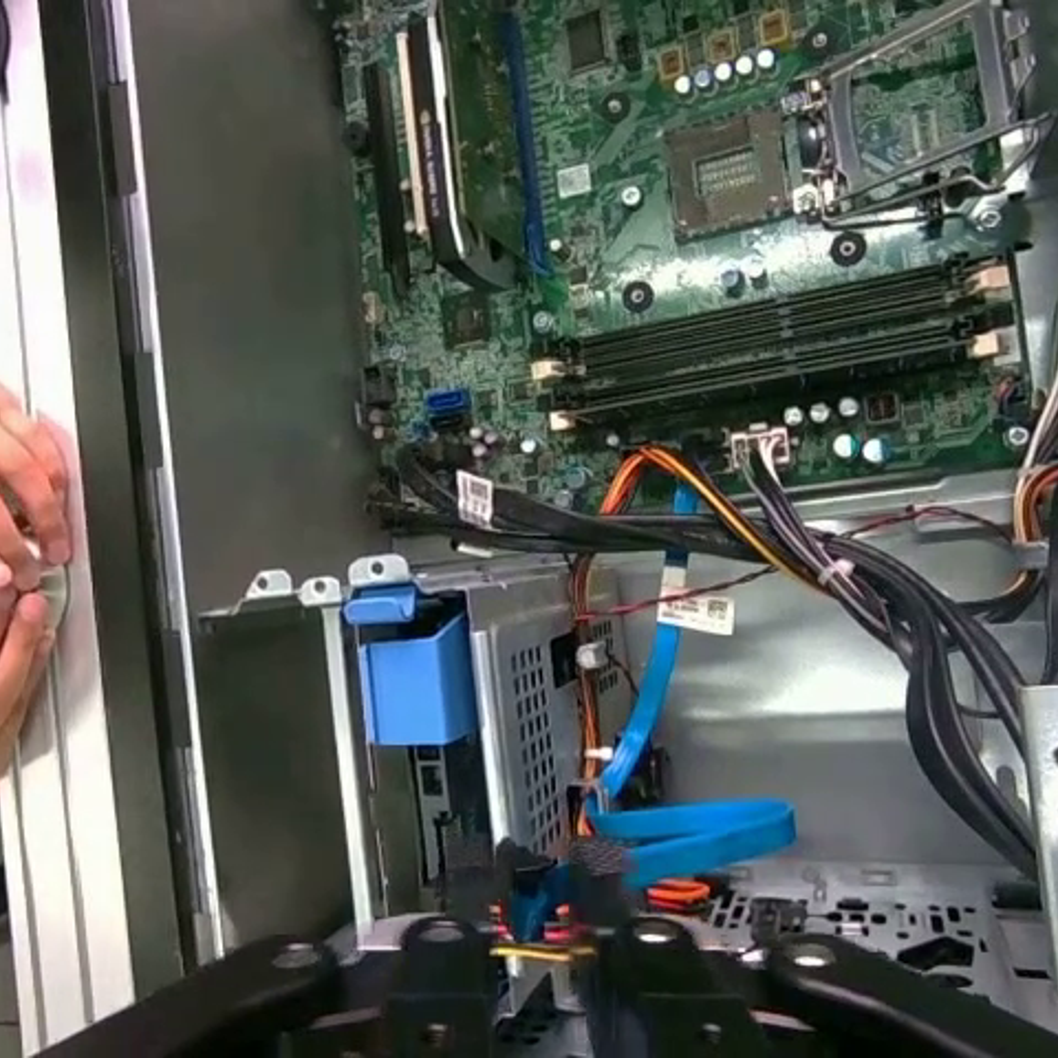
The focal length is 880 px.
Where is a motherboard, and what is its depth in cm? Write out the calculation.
Pixel: (704, 230)
Endpoints: (363, 256), (1017, 247)
Size in the image = sqrt((1017 - 363)**2 + (256 - 247)**2) = 654 px
True size ~ 25.1 cm
Depth = focal length * true size / size in the image = 880 * 25.1 / 654 = 33.8 cm
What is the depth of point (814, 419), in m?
0.30
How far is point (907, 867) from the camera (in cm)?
32.0
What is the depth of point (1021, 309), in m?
0.29
